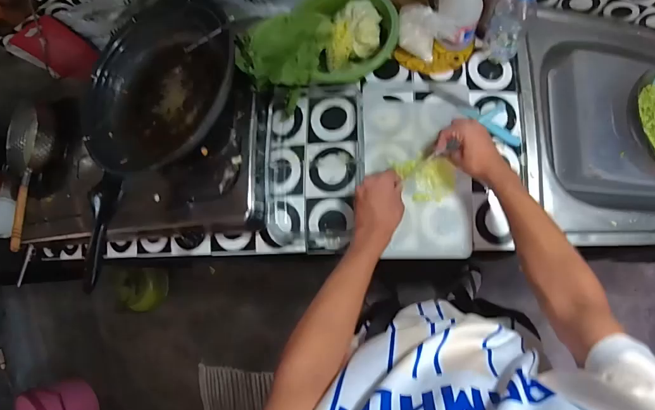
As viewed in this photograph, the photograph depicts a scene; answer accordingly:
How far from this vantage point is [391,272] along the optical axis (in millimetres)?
1655

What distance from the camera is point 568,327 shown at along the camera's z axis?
1.107 ft

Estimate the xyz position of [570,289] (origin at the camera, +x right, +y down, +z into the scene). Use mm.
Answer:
(267, 90, 364)

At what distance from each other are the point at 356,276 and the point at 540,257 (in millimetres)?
235

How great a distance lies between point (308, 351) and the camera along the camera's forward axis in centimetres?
40.7

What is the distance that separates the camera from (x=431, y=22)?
1.984 ft

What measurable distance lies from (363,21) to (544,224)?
1.554ft

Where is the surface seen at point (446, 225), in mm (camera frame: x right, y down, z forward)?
(208, 35, 664)

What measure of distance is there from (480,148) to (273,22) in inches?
15.02

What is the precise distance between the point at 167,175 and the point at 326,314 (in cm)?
42.0

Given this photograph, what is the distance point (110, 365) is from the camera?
165.4 cm

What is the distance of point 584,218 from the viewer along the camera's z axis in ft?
2.011

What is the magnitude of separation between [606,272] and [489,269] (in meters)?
0.554

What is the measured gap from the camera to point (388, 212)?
0.581 m

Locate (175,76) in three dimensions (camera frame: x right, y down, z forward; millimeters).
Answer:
(-282, -233, 642)

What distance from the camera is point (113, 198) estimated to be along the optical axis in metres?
0.556

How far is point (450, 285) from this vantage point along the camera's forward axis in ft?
4.844
